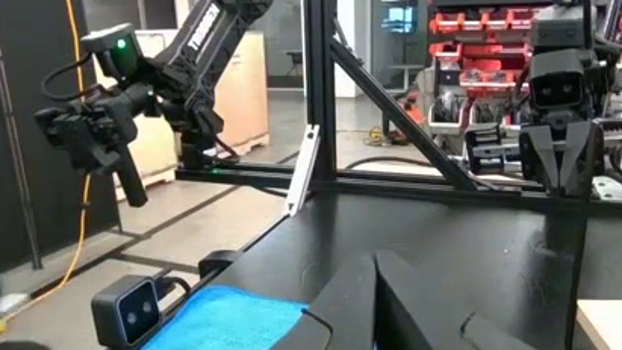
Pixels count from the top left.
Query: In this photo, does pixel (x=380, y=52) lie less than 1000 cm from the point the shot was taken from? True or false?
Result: true
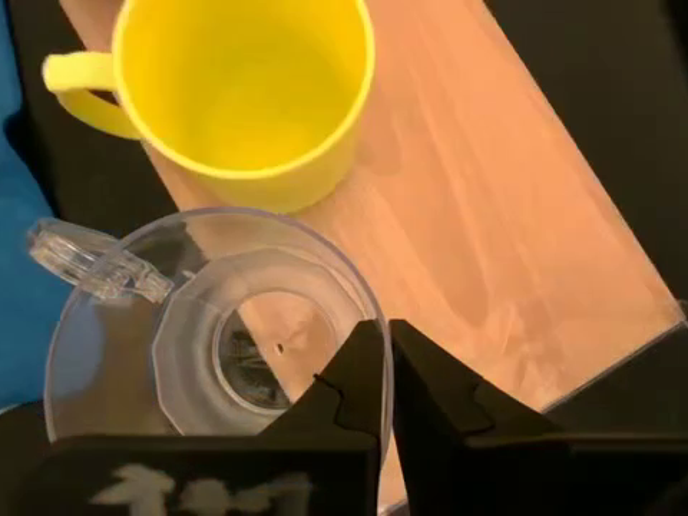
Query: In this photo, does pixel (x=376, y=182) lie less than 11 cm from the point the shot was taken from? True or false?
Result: false
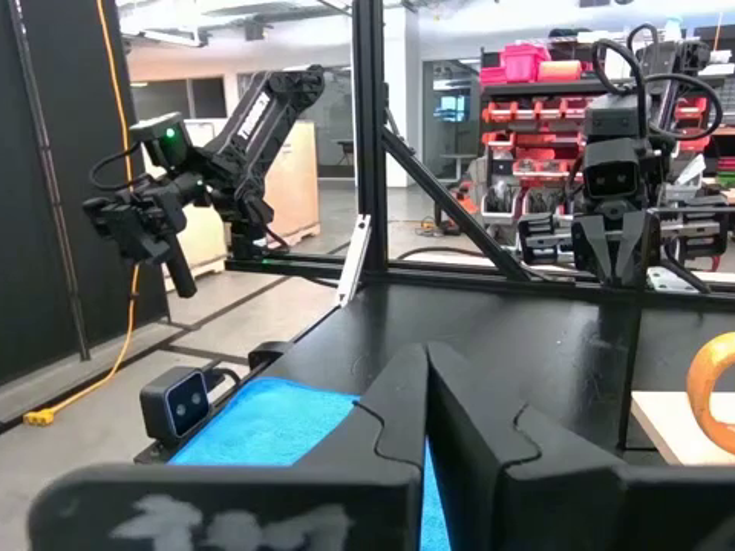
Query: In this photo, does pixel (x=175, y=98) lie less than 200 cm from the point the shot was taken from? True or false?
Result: false
